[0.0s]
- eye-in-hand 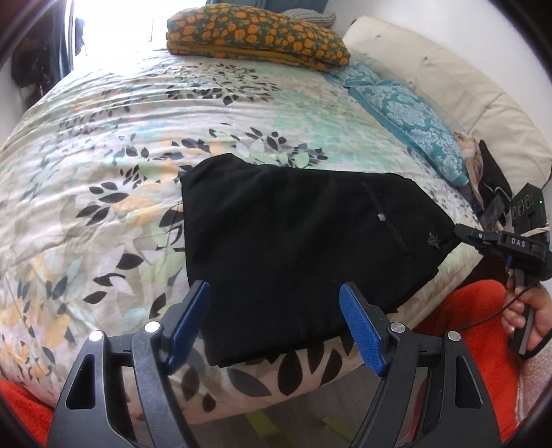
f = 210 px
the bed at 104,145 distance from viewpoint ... 28.1 centimetres
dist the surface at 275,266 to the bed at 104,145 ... 38.0 centimetres
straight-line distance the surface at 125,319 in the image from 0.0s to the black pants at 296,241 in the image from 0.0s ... 19.3 centimetres
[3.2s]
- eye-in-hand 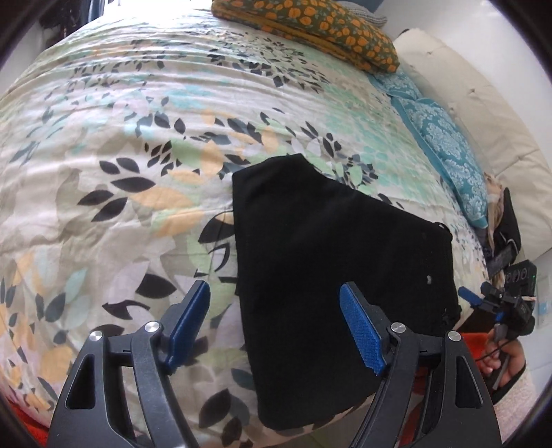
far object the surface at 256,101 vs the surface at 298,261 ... the surface at 256,101
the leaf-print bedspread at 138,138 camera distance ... 20.0 centimetres
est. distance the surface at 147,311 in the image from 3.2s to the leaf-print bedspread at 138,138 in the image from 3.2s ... 19.4 centimetres
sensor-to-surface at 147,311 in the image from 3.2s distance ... 13.8 centimetres
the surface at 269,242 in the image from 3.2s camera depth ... 18.1 centimetres
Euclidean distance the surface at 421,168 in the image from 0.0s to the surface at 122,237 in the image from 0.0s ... 78.0 centimetres
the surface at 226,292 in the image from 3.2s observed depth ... 17.0 centimetres
